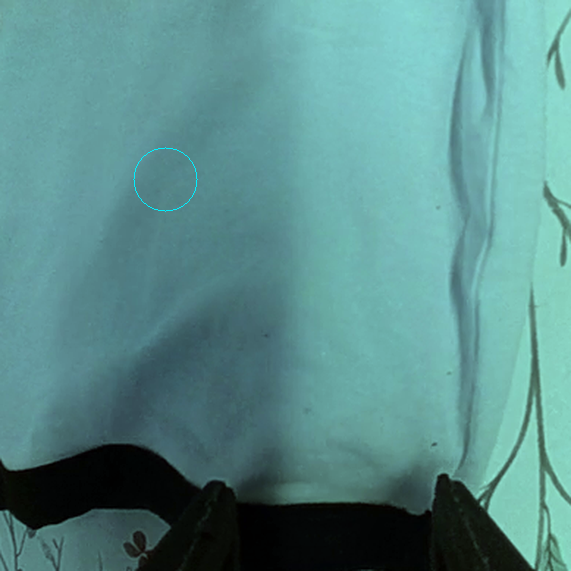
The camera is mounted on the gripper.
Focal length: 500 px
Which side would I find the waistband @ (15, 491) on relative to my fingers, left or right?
left
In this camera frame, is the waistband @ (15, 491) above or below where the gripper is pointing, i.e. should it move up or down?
down
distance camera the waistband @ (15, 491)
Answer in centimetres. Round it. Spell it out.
twelve centimetres
